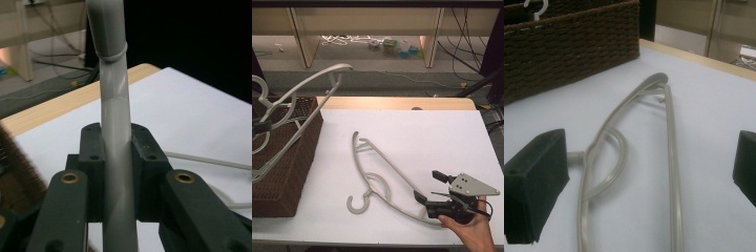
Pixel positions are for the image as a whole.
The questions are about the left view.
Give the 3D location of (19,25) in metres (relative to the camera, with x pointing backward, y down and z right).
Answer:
(-1.506, -0.710, -0.749)

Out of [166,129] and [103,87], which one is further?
[166,129]

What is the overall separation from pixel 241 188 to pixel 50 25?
1.688 metres

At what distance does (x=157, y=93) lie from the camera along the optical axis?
675 millimetres

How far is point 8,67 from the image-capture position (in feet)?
6.174

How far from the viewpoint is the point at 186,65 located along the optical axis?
128.5 centimetres

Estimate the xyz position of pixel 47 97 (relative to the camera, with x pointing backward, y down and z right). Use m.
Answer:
(-1.681, -0.222, -0.600)

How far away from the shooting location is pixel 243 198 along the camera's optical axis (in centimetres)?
44.2

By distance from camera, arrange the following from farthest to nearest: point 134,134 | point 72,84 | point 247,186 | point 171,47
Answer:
point 72,84, point 171,47, point 247,186, point 134,134

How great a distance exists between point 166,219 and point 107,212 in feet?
0.072

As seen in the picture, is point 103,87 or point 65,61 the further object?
point 65,61

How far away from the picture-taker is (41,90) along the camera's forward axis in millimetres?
1744

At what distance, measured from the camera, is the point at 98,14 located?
0.088 m

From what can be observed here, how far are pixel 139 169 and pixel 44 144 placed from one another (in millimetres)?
415

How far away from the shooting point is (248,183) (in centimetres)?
47.3

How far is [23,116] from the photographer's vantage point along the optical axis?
0.533 meters

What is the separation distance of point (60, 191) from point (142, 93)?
0.615 metres
